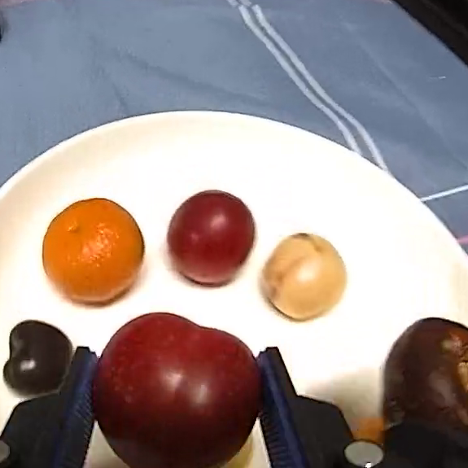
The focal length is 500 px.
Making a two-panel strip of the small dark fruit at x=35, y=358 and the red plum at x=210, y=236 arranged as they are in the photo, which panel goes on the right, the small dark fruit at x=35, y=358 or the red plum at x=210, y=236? The red plum.
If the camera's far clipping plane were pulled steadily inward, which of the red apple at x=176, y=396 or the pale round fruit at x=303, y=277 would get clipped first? The pale round fruit.
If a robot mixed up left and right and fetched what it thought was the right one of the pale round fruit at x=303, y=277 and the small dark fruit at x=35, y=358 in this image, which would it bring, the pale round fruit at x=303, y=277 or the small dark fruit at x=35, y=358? The small dark fruit.
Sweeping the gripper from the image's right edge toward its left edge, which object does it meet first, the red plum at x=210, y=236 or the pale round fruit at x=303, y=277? The pale round fruit.
